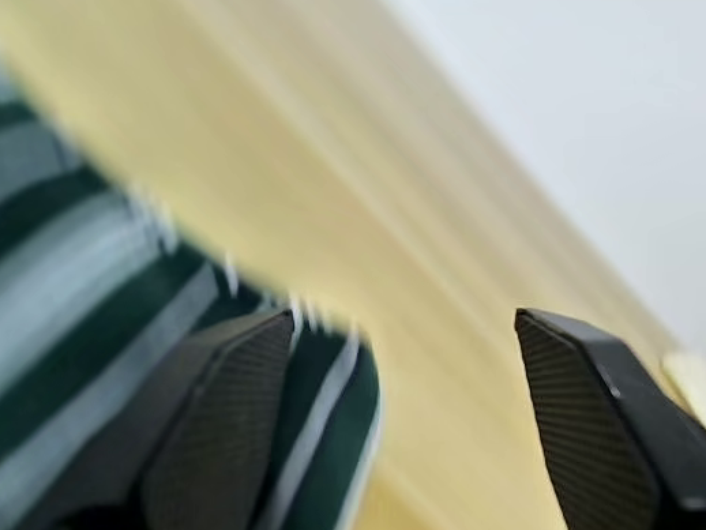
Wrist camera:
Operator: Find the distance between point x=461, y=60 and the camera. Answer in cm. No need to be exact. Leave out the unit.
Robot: 48
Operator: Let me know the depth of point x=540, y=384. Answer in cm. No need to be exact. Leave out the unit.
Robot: 8
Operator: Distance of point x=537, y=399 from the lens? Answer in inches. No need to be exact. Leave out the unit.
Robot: 3
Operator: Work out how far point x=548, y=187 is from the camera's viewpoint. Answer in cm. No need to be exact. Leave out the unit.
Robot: 51
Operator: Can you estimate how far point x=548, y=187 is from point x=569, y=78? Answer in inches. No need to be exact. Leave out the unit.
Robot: 5
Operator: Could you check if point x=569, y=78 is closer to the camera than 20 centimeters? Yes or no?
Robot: no
